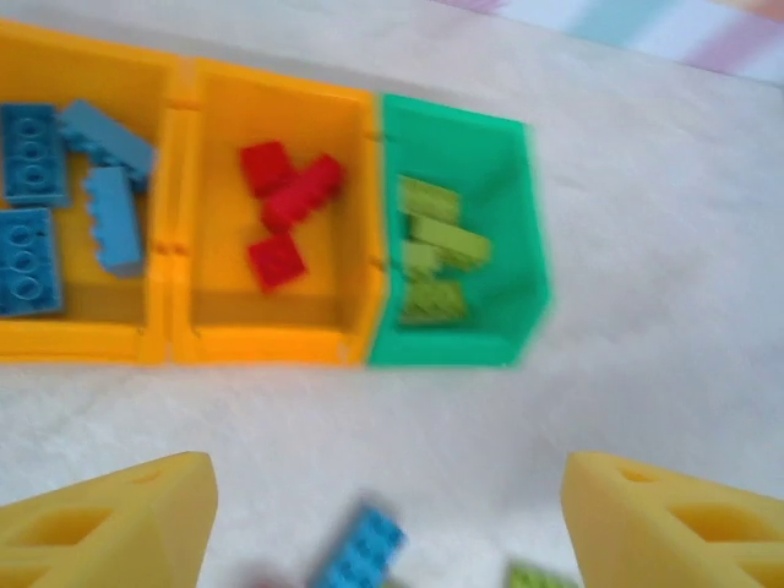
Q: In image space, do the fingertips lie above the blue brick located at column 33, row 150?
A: no
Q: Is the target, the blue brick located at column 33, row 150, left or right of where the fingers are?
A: left
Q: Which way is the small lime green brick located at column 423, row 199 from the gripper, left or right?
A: right
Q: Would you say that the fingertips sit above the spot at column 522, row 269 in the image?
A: no
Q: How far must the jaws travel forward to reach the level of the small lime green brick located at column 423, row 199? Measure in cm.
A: ~31.0 cm
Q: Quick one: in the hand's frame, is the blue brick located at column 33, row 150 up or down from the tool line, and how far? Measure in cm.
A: up: 2.4 cm
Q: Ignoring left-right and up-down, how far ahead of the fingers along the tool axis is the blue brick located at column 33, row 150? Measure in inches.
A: ~9.3 in
